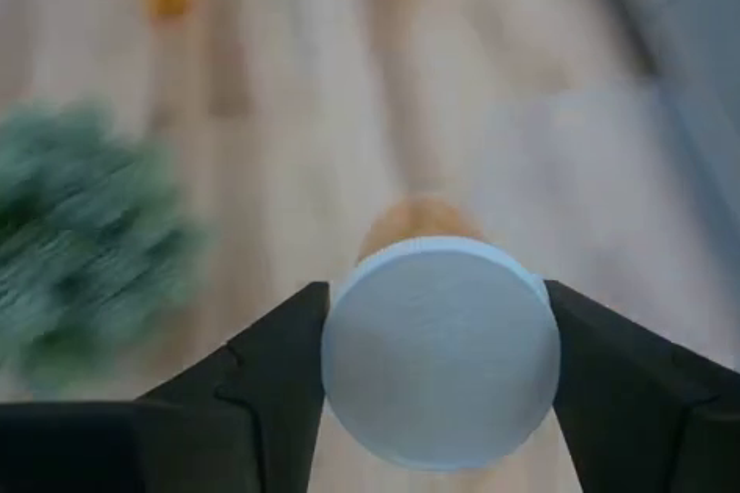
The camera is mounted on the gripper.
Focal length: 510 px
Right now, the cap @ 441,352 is 17 millimeters from the gripper tips.
